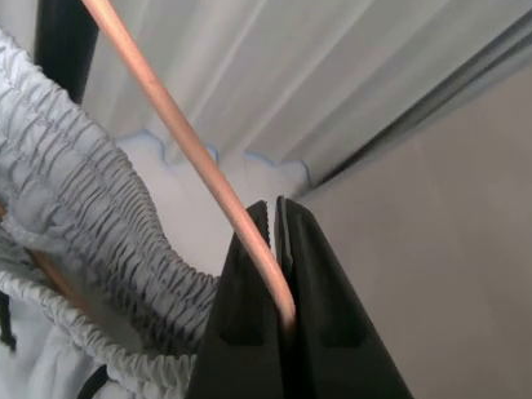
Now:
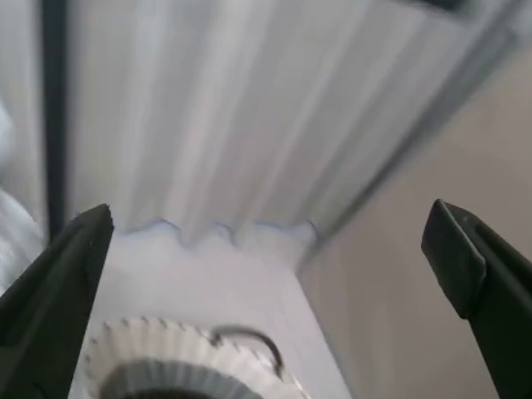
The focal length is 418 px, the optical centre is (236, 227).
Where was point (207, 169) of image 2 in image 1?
[207, 88]
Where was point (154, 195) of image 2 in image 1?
[141, 106]
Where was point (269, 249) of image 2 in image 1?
[255, 182]
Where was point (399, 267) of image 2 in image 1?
[391, 231]
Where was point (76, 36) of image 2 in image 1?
out of view
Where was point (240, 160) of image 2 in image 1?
[246, 84]
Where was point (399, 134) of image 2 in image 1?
[422, 85]
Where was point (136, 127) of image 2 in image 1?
[132, 24]
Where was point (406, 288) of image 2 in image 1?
[392, 253]
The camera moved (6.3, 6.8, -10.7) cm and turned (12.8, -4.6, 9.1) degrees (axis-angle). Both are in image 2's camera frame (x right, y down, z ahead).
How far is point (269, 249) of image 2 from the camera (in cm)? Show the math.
Same point in image 1: (255, 182)
Lens distortion: small
With the camera's turn undone = (255, 182) rotated by (-12.8, 4.6, -9.1) degrees = (289, 270)
Shift in y = 270 - 249 = 21 px
Pixels from centre = 270 - 227 = 43 px
Depth = (focal length * move down - pixels from centre * move ahead) / shift = (418 * 6.8 - 43 * (-10.7)) / 21 = (2842.4 - (-460.1)) / 21 = 3302.5 / 21 = 157.3 cm
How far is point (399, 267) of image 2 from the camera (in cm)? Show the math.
Same point in image 1: (391, 231)
Lens distortion: small
With the camera's turn undone = (391, 231) rotated by (-12.8, 4.6, -9.1) degrees = (440, 298)
Shift in x = 440 - 399 = 41 px
Pixels from centre = 440 - 236 = 204 px
Depth = (focal length * move right - pixels from centre * move ahead) / shift = (418 * 6.3 - 204 * (-10.7)) / 41 = (2633.4 - (-2182.8)) / 41 = 4816.2 / 41 = 117.5 cm
